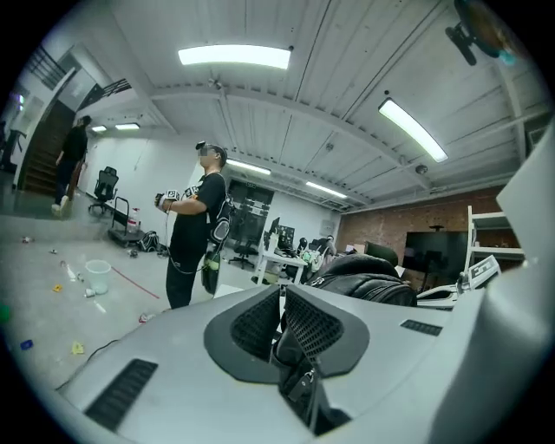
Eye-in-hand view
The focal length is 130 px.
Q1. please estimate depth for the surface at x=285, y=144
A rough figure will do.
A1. About 101 inches.

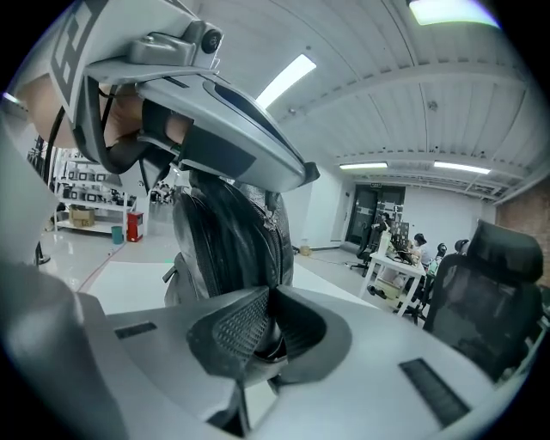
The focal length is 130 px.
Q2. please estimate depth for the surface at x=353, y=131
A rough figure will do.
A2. About 81 inches.

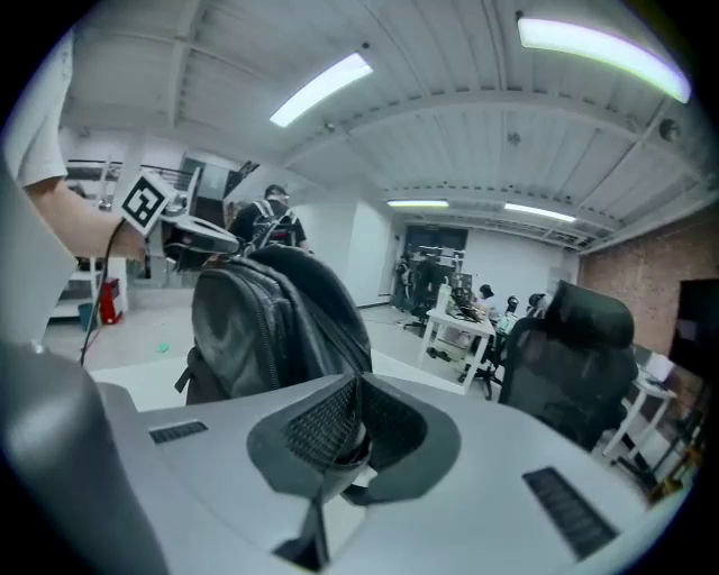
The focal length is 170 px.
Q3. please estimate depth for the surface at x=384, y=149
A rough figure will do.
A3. About 83 inches.

